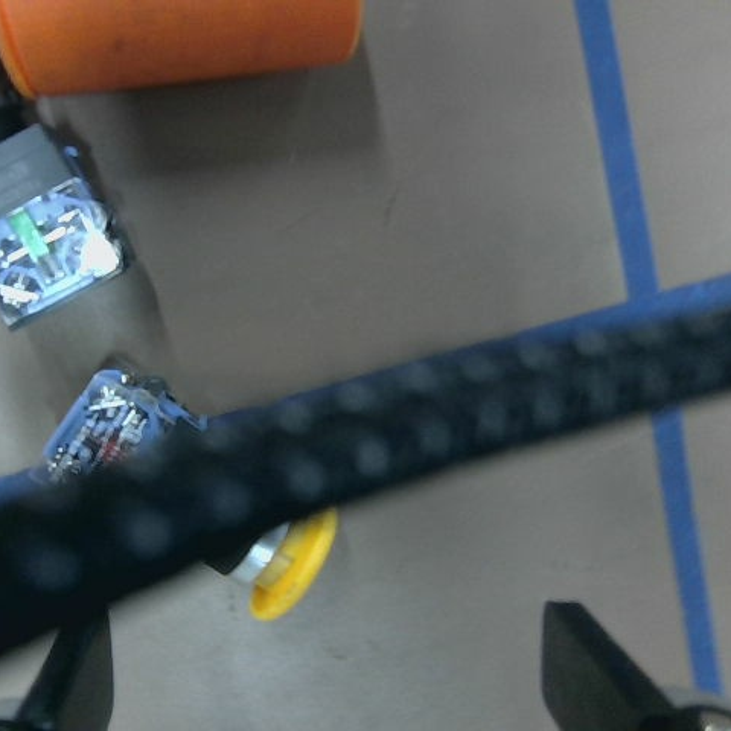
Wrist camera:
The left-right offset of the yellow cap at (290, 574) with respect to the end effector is 0.6 cm to the left.
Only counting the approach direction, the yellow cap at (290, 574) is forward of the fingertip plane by 2.4 cm.
